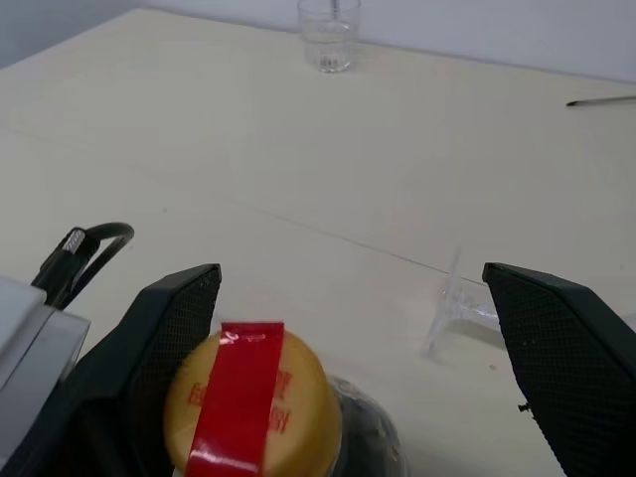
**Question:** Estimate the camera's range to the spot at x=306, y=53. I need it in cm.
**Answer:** 53.6 cm, roughly.

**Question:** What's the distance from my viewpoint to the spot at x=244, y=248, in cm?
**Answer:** I'd estimate 33.4 cm.

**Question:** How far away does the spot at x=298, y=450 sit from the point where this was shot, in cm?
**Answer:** About 6.3 cm from the camera.

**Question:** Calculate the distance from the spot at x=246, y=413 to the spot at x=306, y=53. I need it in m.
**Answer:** My estimate is 0.549 m.

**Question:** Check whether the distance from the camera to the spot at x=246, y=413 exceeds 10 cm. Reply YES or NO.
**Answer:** NO

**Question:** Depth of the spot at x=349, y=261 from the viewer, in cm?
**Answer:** It's roughly 32.2 cm from the lens.

